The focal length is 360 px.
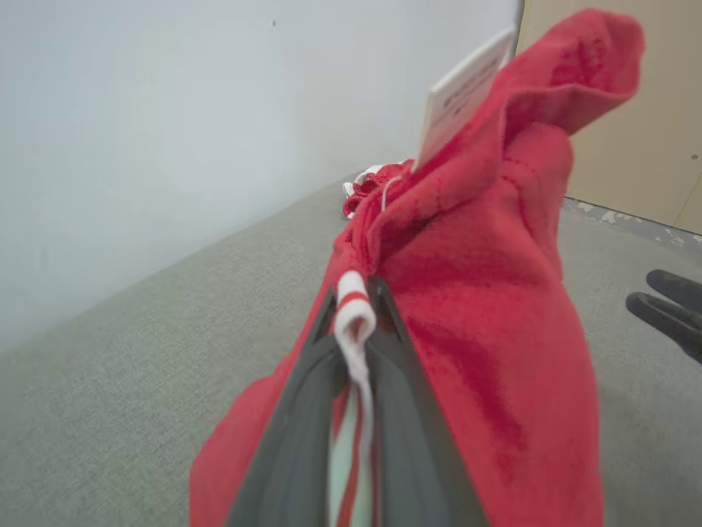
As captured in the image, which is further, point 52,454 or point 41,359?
point 41,359

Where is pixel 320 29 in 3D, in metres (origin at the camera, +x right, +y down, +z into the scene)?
(-0.050, -0.389, 0.592)

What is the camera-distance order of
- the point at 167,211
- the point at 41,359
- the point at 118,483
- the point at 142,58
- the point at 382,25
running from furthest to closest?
the point at 382,25
the point at 167,211
the point at 142,58
the point at 41,359
the point at 118,483

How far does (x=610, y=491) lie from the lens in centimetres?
19.4

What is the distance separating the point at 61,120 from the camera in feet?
1.253

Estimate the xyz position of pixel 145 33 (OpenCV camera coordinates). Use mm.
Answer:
(-243, -273, 415)

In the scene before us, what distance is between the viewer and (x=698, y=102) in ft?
2.818

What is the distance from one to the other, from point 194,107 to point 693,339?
55.7 cm

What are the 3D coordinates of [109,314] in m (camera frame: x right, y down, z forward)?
(-0.213, 0.045, 0.303)

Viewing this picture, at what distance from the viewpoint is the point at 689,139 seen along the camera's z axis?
2.953 ft

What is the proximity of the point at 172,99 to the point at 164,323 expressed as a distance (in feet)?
1.067

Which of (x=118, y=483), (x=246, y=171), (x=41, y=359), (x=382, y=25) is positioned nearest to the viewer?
(x=118, y=483)

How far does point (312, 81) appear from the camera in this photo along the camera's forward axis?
618 millimetres

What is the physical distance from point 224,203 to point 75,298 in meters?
0.245

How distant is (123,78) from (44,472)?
1.371 feet

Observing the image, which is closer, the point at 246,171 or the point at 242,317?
the point at 242,317

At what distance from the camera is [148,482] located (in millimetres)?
185

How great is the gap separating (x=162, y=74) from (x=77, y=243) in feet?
0.781

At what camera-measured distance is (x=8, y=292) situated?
15.49 inches

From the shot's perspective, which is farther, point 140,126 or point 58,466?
point 140,126

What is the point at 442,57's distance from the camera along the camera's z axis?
34.73 inches

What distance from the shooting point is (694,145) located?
0.895 m

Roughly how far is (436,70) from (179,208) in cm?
70.7
